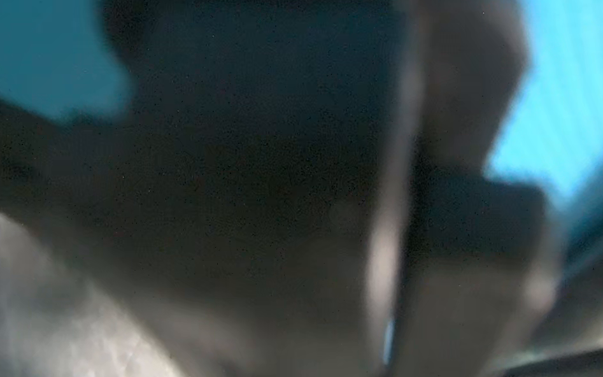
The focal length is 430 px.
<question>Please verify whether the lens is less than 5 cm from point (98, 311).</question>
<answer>No</answer>
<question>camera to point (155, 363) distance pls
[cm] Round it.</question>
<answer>13</answer>
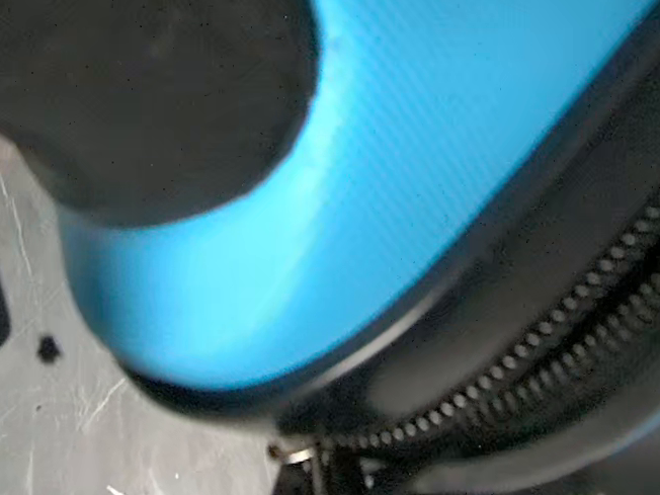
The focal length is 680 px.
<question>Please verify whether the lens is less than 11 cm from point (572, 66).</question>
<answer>Yes</answer>
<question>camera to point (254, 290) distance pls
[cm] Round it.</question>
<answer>7</answer>
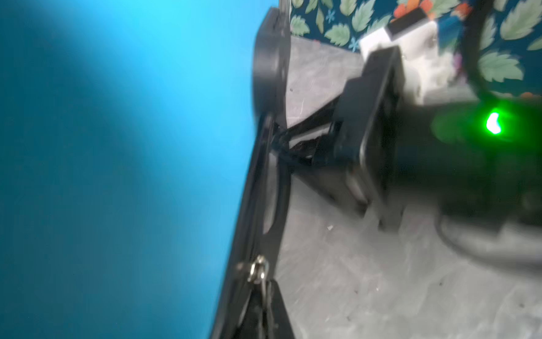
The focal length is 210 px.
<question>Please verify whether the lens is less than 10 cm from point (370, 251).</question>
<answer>No</answer>
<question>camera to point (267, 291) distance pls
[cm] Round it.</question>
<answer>8</answer>
